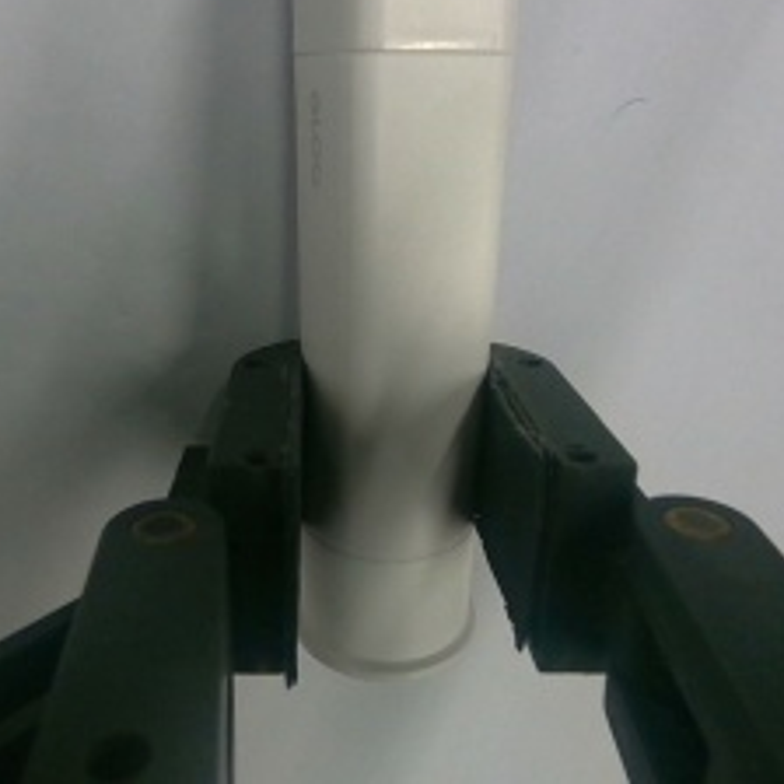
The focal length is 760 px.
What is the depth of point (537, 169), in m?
0.116
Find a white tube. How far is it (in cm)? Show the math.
Pixel: (393, 274)
Edges: (299, 311), (491, 311)
Size in pixels = 491 - 299 = 192 px
True size: about 2.1 cm
Depth = focal length * true size / size in pixels = 760 * 2.1 / 192 = 8.3 cm
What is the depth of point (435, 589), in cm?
9.2
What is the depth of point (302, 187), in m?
0.083
